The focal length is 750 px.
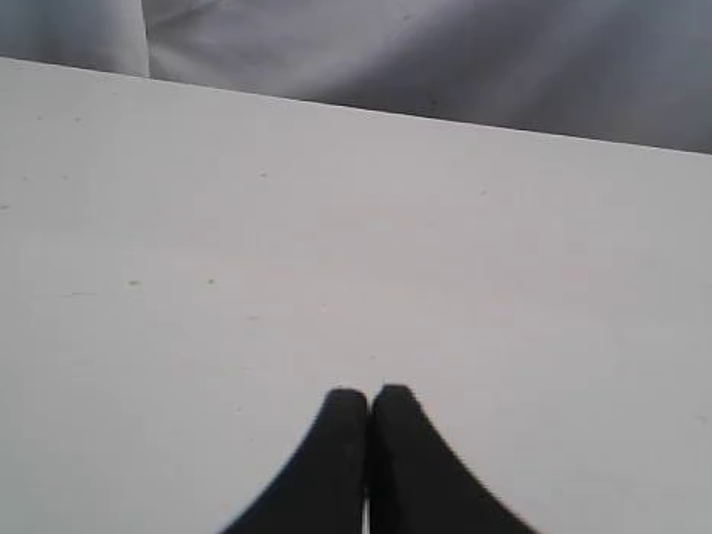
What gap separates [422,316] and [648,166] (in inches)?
12.30

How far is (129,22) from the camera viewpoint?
31.87 inches

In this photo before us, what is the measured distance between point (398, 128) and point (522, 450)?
1.167 feet

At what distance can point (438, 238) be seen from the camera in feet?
1.647

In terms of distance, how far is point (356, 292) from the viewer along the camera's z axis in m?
0.442

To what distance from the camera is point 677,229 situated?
0.549 meters

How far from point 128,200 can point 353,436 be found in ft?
1.414

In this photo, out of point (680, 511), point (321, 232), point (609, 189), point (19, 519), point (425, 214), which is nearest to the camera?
point (19, 519)

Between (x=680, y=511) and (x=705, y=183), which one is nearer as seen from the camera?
(x=680, y=511)

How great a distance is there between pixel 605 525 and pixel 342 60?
0.652 m

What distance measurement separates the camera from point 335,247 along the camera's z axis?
0.478m

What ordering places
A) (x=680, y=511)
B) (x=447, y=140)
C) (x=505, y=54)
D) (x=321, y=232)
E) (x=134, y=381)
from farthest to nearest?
(x=505, y=54) > (x=447, y=140) > (x=321, y=232) > (x=134, y=381) > (x=680, y=511)

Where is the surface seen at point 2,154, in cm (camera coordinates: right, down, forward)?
(-24.4, -7.8, 52.8)

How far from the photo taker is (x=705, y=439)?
374 millimetres

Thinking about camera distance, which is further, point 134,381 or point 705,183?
point 705,183

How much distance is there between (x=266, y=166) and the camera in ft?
1.831

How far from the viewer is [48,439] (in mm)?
330

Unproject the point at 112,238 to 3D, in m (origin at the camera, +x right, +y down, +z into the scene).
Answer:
(-0.147, -0.017, 0.459)

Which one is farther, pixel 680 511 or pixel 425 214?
pixel 425 214

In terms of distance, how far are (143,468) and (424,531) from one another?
0.272m

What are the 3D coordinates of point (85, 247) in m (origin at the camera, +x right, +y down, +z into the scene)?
(-0.159, -0.011, 0.448)

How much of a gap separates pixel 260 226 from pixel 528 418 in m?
0.214

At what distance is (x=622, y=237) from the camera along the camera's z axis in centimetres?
53.0
